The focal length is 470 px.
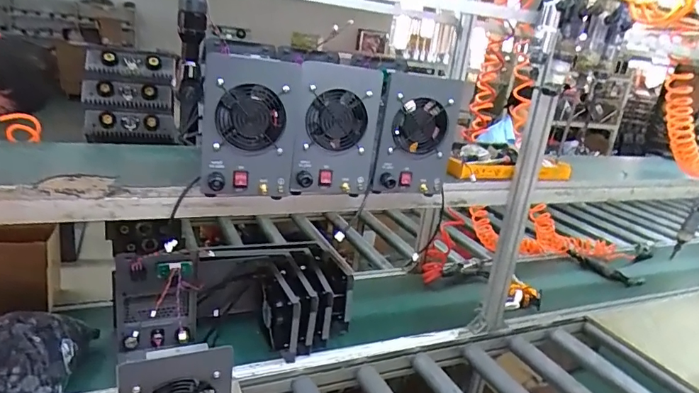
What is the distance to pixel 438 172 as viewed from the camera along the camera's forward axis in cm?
96.0

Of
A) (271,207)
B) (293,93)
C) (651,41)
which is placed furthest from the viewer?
(651,41)

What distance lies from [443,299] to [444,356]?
23.2 cm

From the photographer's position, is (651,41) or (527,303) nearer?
(651,41)

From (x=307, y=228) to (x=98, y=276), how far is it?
3.288ft

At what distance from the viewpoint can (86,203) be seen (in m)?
0.828

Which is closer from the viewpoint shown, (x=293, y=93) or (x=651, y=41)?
(x=293, y=93)

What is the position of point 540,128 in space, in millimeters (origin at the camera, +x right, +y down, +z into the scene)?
(427, -153, 1058)

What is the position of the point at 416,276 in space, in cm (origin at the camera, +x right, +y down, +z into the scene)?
(21.6, 25.7, 152.4)

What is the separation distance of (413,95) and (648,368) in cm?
99.4

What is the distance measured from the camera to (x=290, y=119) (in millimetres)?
866

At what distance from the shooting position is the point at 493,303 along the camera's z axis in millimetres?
1266

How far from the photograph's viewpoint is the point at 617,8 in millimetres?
961

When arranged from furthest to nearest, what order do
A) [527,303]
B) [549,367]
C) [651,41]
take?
1. [527,303]
2. [549,367]
3. [651,41]

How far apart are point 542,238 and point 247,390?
126.1cm

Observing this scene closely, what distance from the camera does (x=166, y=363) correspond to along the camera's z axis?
66.1 centimetres

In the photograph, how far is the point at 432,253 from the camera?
156.1 centimetres

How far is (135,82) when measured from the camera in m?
1.466

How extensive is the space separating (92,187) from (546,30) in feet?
2.938

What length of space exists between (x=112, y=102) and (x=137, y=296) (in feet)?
2.299

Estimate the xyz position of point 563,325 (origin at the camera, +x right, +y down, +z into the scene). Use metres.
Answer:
(0.631, 0.380, 1.396)

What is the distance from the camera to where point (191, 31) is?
0.805 meters

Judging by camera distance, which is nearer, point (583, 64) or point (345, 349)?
point (583, 64)
